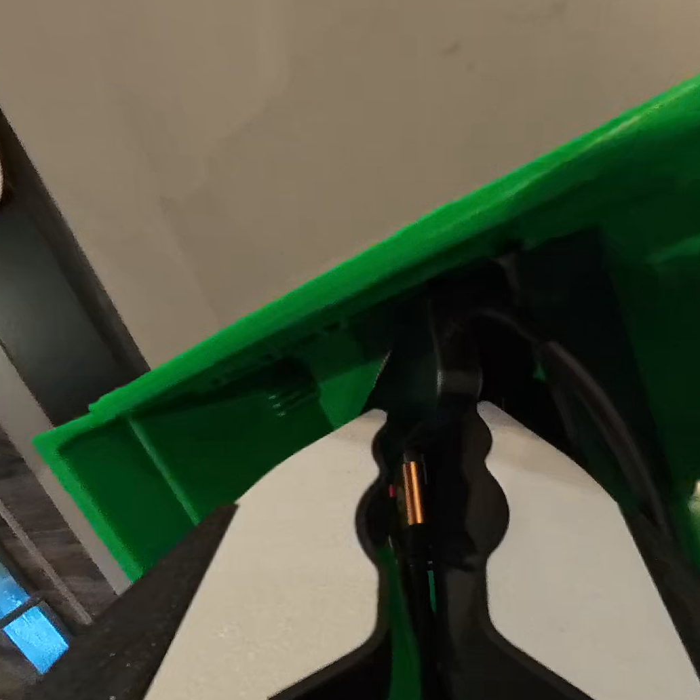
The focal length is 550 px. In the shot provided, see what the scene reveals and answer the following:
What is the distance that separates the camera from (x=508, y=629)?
6.5cm

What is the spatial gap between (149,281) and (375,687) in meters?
0.243

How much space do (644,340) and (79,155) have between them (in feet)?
0.797

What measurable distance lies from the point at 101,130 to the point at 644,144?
0.242m

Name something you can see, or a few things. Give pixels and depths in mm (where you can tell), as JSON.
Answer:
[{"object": "black usb hub", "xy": [423, 363], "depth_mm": 124}, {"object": "orange-gold band", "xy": [412, 493]}]

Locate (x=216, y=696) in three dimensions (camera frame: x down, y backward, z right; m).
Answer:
(0.041, -0.061, -0.016)

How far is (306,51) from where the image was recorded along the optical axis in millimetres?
199

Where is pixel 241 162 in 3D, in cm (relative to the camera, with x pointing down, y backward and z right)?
(-6.5, -22.8, -3.6)

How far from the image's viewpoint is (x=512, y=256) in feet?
0.590

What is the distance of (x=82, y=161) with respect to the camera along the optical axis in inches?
10.77

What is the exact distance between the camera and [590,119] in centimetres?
15.8

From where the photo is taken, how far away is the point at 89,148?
0.269 m

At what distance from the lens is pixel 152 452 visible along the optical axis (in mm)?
188

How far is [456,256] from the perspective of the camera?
0.101 meters
